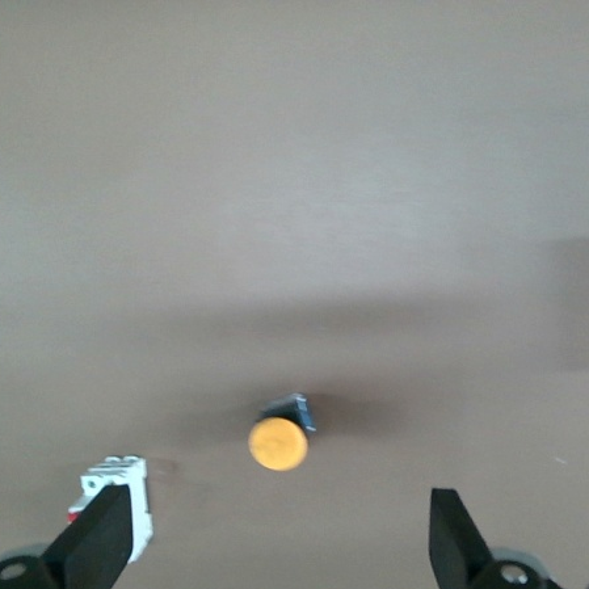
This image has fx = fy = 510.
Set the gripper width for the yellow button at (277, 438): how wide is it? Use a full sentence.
Width-wise, the yellow button at (277, 438) comes in at 1.6 in.
